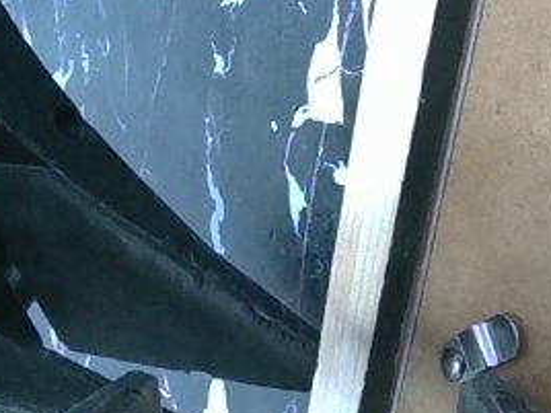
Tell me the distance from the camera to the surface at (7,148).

Approx. 7.1 inches

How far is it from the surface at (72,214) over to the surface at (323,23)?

Approx. 2.6 inches

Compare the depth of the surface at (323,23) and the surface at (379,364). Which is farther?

The surface at (323,23)

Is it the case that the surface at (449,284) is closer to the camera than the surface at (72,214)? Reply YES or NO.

YES

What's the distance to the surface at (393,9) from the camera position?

Approx. 5.9 inches

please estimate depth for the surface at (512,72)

Approx. 5.5 inches

